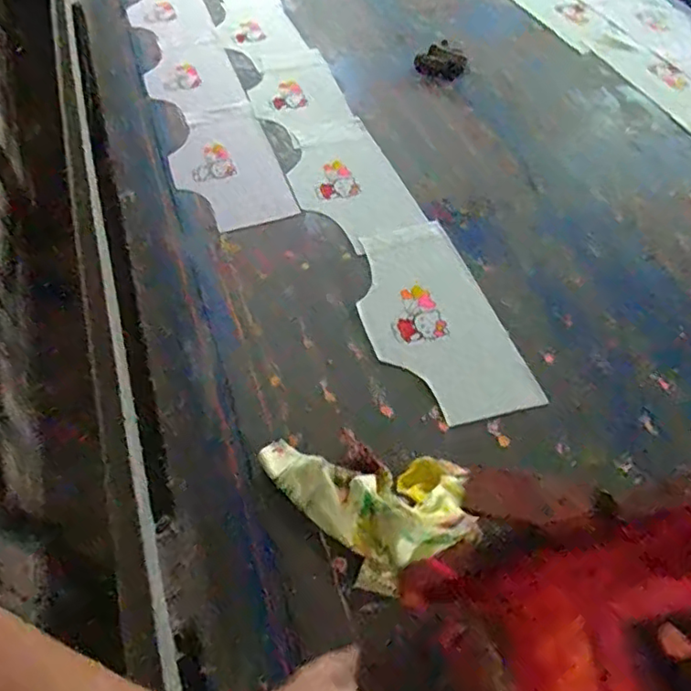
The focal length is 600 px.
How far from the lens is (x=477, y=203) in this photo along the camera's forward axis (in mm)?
850

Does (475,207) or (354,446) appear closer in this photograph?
(354,446)

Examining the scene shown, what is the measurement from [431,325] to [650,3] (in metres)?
1.00

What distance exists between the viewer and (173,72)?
3.450 feet

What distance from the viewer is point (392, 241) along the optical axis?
79.6 cm

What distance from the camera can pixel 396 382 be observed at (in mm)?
663

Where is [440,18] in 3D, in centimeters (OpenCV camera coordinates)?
(18.4, -63.6, 114.6)

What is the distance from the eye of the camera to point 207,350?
71.2 cm

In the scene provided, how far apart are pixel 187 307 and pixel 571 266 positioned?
1.608ft

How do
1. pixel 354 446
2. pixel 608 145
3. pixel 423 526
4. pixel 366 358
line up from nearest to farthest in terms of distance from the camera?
pixel 423 526 → pixel 354 446 → pixel 366 358 → pixel 608 145

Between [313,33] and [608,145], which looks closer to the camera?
[608,145]

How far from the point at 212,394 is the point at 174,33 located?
2.796 ft

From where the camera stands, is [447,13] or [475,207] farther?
[447,13]

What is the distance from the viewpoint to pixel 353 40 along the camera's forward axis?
3.700 ft

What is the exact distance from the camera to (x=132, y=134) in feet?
3.15

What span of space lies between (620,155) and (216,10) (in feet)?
2.81

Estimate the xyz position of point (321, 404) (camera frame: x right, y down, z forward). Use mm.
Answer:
(-26, 64, 648)

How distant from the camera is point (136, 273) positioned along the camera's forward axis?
76.1 cm

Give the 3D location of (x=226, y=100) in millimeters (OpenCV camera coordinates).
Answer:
(-203, -416, 1007)

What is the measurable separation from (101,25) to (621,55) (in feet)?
3.27

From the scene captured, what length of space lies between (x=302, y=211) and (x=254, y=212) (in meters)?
0.07

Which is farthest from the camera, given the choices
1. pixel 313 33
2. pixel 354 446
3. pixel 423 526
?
pixel 313 33

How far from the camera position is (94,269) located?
756 mm
